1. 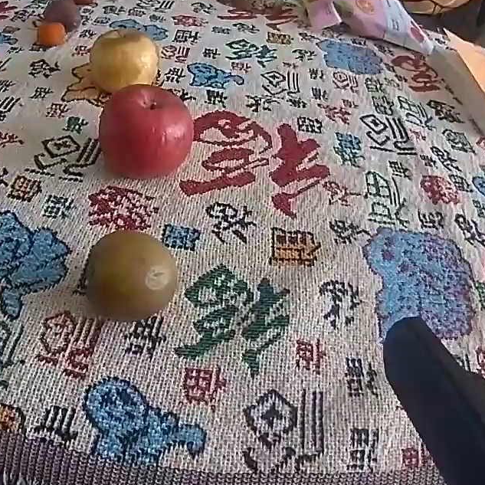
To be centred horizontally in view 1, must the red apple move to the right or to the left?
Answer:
right
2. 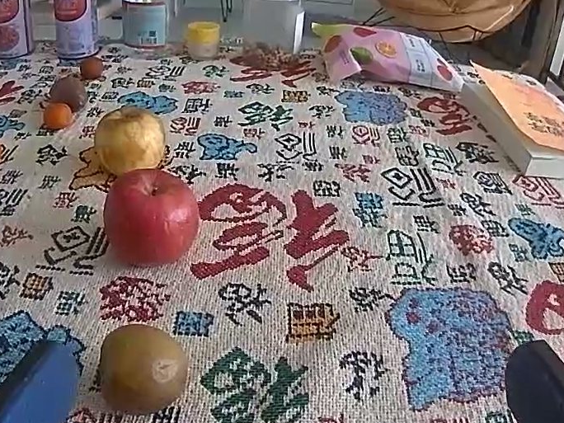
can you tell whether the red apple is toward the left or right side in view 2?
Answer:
left
